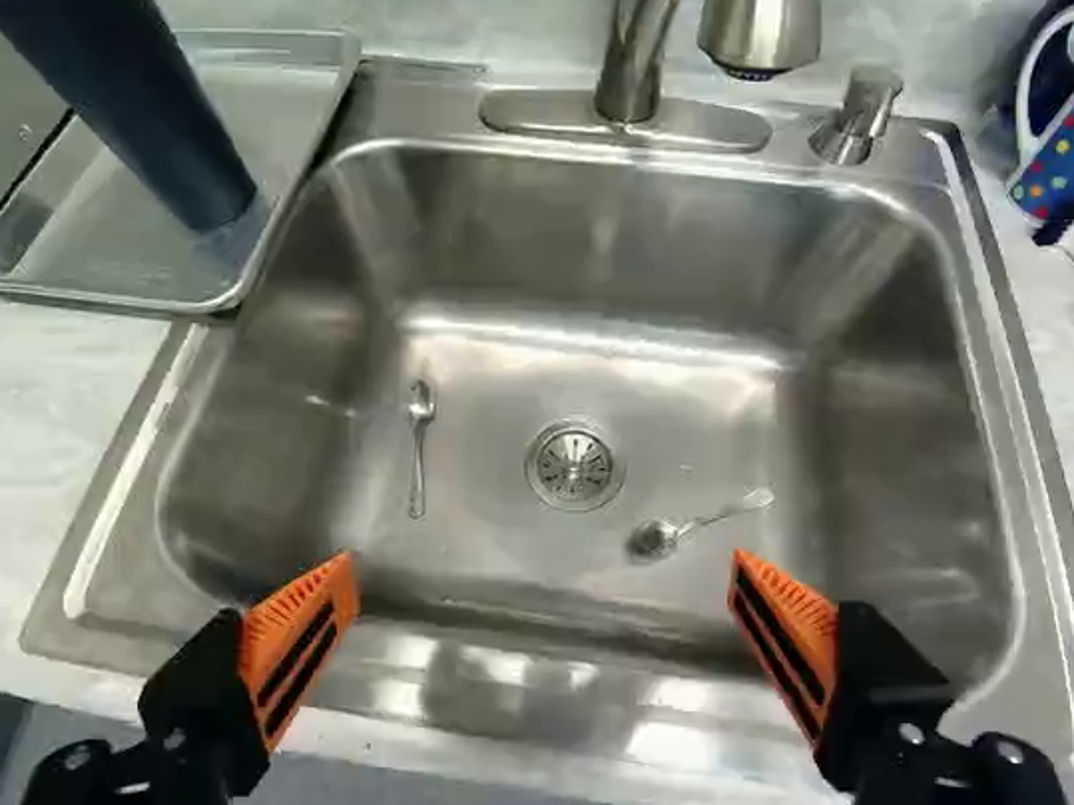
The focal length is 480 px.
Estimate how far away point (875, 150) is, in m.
0.42
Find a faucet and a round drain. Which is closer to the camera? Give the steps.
Faucet: at (762, 12), depth ~ 18.7 cm
Round drain: at (570, 467), depth ~ 54.3 cm
Compare the depths: 18.7 < 54.3
Closer to the camera: faucet
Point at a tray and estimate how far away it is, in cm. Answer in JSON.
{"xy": [78, 232], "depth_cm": 38.7}
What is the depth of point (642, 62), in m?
0.36
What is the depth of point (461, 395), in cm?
56.6
